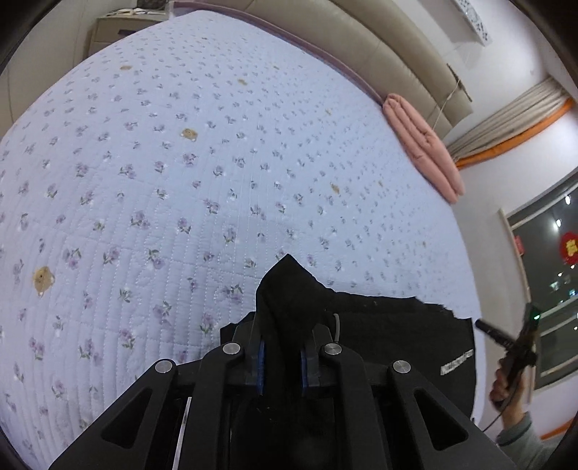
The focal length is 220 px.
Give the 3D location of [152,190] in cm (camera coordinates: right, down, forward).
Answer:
(-12.1, -5.3, 17.8)

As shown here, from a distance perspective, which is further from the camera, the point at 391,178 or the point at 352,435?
the point at 391,178

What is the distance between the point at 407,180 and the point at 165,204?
29.63 inches

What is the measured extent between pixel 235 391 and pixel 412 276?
434 millimetres

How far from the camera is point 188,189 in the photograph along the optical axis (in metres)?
0.200

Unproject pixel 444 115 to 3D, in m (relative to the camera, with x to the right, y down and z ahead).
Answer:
(1.189, -0.984, 1.117)

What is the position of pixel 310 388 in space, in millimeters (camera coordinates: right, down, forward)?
(9, 47, 64)

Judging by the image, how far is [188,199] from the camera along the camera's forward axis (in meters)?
0.196

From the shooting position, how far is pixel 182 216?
0.613 feet

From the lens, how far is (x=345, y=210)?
340 millimetres

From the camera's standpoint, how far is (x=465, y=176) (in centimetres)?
155.1

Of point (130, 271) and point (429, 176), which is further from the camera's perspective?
point (429, 176)

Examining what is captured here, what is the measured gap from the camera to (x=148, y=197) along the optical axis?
0.173 metres

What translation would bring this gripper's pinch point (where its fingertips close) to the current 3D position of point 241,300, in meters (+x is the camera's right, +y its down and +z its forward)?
(-0.037, 0.011, 0.057)

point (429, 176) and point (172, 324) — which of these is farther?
point (429, 176)

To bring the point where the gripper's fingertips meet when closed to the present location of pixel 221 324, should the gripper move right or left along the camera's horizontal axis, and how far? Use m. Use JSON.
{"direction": "left", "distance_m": 0.050}

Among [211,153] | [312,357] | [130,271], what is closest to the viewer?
[312,357]

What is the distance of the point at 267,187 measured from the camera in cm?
26.0

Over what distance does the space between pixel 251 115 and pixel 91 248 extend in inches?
11.58

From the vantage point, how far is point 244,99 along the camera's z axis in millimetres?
320

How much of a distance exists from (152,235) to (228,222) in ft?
0.247

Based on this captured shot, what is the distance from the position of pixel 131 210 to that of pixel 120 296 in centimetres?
7.4

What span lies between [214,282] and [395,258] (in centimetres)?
33.3

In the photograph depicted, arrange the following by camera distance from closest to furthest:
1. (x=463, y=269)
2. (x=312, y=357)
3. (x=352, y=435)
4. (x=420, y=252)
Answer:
(x=352, y=435) < (x=312, y=357) < (x=420, y=252) < (x=463, y=269)

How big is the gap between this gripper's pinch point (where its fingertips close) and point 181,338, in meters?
0.085

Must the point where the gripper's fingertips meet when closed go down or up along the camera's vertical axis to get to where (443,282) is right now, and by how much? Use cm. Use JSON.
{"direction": "down", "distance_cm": 6.6}

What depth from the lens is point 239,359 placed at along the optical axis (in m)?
0.074
